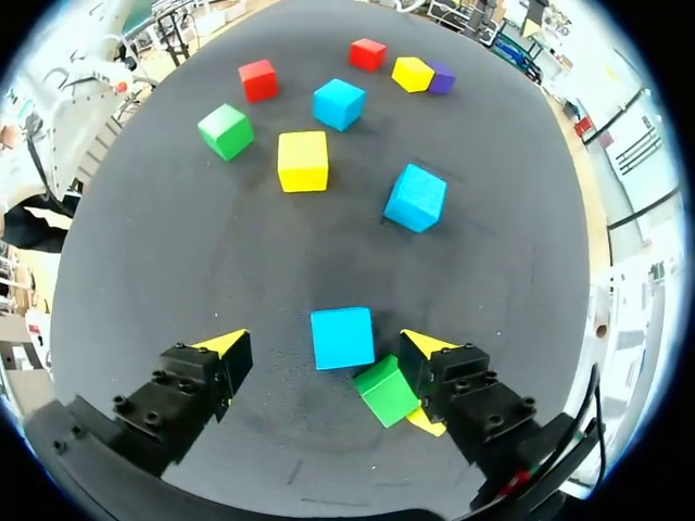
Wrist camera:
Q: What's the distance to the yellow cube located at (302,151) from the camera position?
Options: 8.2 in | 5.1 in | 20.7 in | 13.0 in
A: 5.1 in
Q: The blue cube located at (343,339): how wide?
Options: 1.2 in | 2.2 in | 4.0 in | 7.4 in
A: 1.2 in
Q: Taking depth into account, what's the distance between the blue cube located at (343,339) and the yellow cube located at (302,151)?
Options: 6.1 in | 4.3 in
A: 4.3 in
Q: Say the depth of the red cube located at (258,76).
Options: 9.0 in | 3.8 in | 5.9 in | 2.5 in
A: 5.9 in
